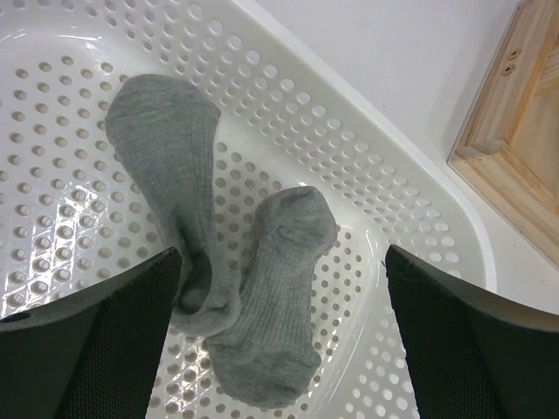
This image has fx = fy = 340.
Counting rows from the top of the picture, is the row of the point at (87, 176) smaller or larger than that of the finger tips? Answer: Smaller.
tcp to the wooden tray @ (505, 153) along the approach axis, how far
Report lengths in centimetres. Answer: 13.9 cm.
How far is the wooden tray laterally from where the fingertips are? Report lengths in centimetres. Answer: 18.8 cm right.
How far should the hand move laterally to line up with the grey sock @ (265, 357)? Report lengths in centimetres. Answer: 1.1 cm left.
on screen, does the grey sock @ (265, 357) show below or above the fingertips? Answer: Below.
